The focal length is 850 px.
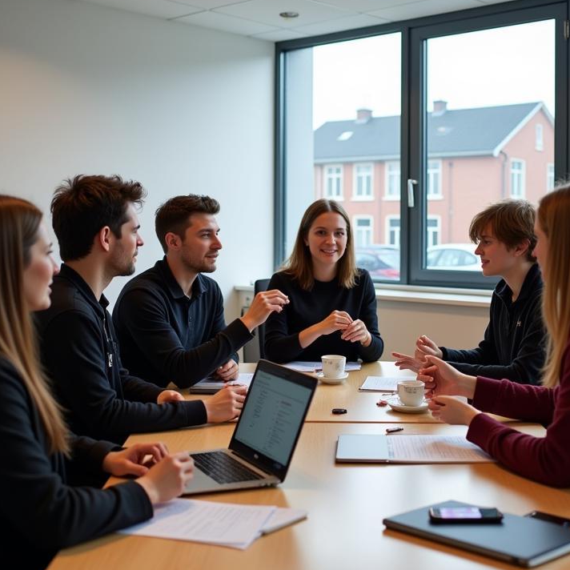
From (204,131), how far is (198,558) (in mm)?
4683

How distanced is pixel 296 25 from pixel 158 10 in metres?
0.93

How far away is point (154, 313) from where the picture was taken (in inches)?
110

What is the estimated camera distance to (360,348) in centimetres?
329

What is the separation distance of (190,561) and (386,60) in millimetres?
4797

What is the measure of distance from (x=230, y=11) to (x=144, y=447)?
4000mm

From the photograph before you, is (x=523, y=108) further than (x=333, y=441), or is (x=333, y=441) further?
(x=523, y=108)

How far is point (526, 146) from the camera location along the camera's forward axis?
497 centimetres

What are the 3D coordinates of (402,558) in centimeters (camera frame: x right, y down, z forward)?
(19, 44, 137)

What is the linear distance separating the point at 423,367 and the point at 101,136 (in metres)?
3.40

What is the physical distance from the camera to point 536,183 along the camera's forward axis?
16.2 feet

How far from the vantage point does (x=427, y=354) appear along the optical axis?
2.82m

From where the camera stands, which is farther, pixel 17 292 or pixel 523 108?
pixel 523 108

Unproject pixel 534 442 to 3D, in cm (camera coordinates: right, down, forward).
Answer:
(52, 33, 175)

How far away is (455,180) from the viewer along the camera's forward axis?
17.6 ft

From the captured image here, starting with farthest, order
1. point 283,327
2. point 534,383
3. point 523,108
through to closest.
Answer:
point 523,108
point 283,327
point 534,383

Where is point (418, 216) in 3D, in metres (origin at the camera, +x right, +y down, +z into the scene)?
(0.88, -0.45, 5.56)

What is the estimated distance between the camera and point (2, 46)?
4.75 meters

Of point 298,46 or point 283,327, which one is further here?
point 298,46

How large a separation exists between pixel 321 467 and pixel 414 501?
0.96ft

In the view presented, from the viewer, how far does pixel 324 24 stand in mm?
5596

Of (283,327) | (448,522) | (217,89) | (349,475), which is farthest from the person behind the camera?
(217,89)

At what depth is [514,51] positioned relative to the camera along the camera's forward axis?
197 inches
